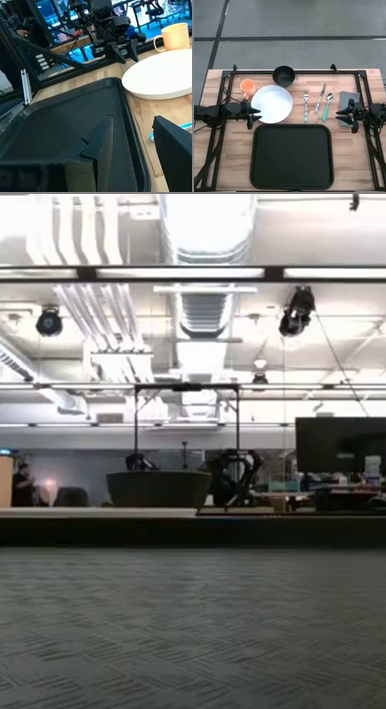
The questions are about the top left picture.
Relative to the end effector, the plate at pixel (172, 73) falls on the right.
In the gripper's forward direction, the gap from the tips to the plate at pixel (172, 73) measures 39.3 cm.
